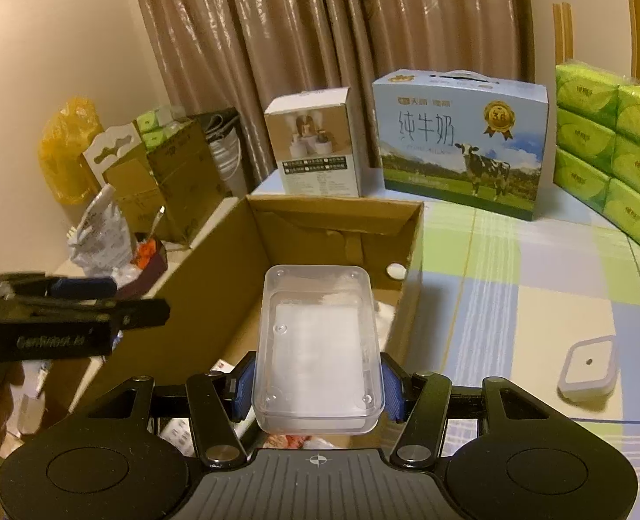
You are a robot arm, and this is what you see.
(1) If you stretched a string from the point at (87, 206) straight to the point at (274, 357), how long would it be, in feet? Digits only.
Solution: 5.2
(2) How far is it from the point at (132, 208) over to the point at (102, 66), in feet? Digits only.
Solution: 3.2
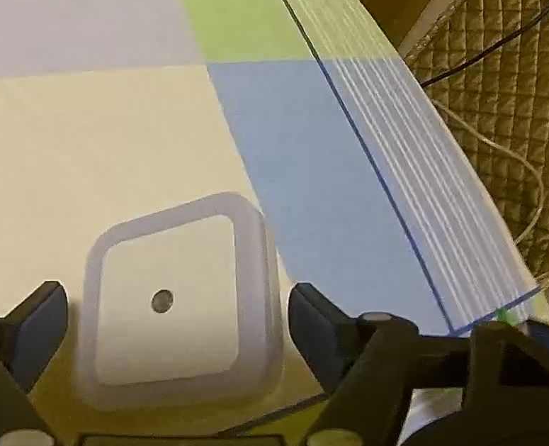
(3) If you stretched a string from the point at (22, 351) straight to the point at (270, 33), how long would it be, in feet? Digits only.
Solution: 0.8
(4) How far is it from the point at (55, 416) over to the point at (44, 50), in feet? Digits only.
Solution: 0.6
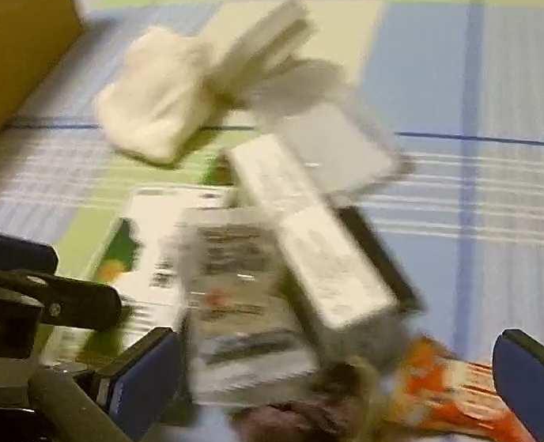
(5) If you stretched a string from the point at (286, 379) straight to the point at (24, 338), how long would it be, in feet? Digits only.
Solution: 0.3
(6) How far is it from the point at (34, 116) over to the point at (34, 160), in feet? Digits only.
Solution: 0.2
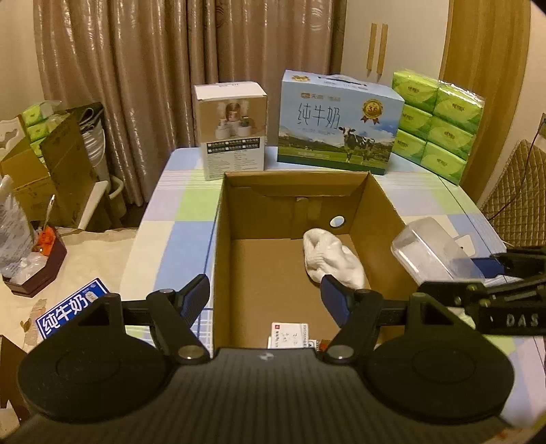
(7) If you stretched a string from the point at (222, 38) straight to the point at (389, 217), how long would it be, in feet? Digits only.
Solution: 4.1
(8) How far is it from the point at (220, 237) over to the point at (450, 265), in feet? Digits only.
Solution: 0.7
